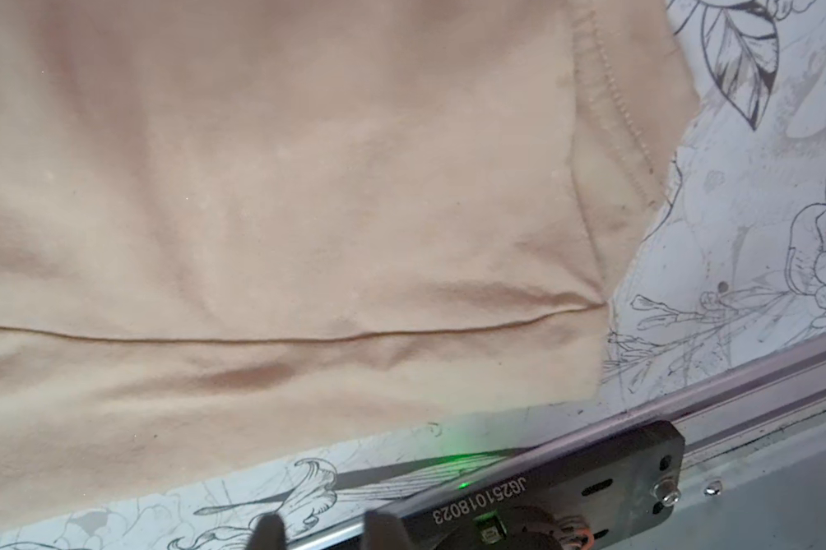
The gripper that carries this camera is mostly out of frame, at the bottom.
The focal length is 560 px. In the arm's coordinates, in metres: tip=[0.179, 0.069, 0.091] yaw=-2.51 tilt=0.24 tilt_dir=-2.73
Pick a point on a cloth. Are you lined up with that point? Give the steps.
Cloth: at (198, 83)
Going straight down, the gripper lands at: (270, 264)
Gap right in the picture ≈ -0.016 m
Gap up in the picture ≈ 0.053 m
Picture right, in the arm's axes = (cos(yaw), sin(yaw)) = (cos(-2.51), sin(-2.51)) = (-0.807, -0.590)
Picture up, in the arm's axes = (-sin(yaw), cos(yaw)) = (0.590, -0.807)
Move = gap right × picture right + gap up × picture up = -0.016 × (-0.807, -0.590) + 0.053 × (0.590, -0.807) = (0.044, -0.033) m
New position = tip + move = (0.179, 0.069) + (0.044, -0.033) = (0.223, 0.036) m
Length of the move = √(0.044² + (-0.033)²) = 0.055 m
Lined up (within 0.02 m)? 0.055 ≥ 0.02, so no
